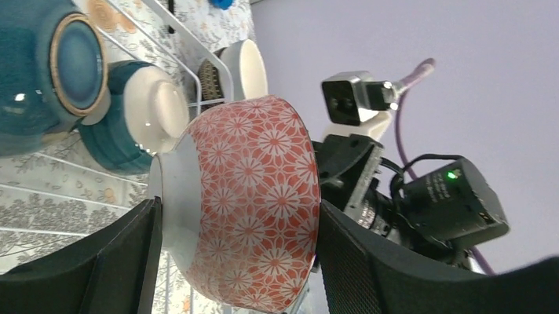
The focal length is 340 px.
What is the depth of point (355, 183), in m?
0.232
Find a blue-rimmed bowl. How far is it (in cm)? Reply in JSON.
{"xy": [140, 127], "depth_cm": 29.1}
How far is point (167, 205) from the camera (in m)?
0.140
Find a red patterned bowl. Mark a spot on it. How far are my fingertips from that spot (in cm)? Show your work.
Where the fingertips would meet: pixel (238, 203), depth ≈ 14.9 cm
Red patterned bowl: pixel (233, 180), depth ≈ 12.9 cm
Forward = object depth - fingertip depth = 12.9 - 14.9 = -2.0 cm
Right of the fingertips ≈ -0.2 cm
Down from the fingertips ≈ -1.1 cm
Straight-line distance = sqrt(forward^2 + right^2 + down^2) = sqrt((-2.0)^2 + (-0.2)^2 + (-1.1)^2) = 2.3 cm
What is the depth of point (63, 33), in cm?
18.6
